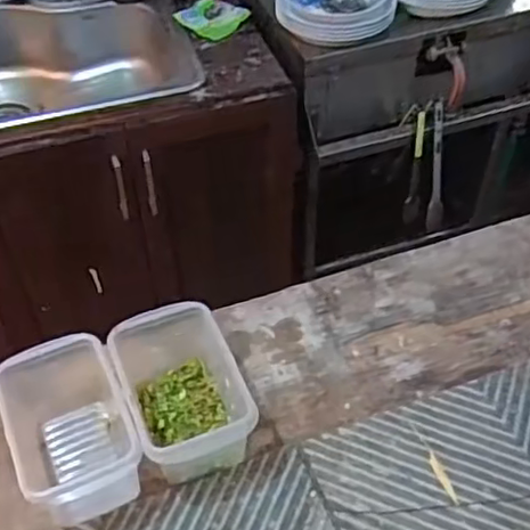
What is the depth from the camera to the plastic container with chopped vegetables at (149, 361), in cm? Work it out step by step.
Opposite edges: (155, 308), (212, 471)
Actual size across the line of sight ≈ 16.8 cm
Size in the image = √((212 − 155)² + (471 − 308)²) = 173 px
Focal length ≈ 700 px
Depth = focal length × actual size / size in the image = 700 × 16.8 / 173 = 68.0 cm
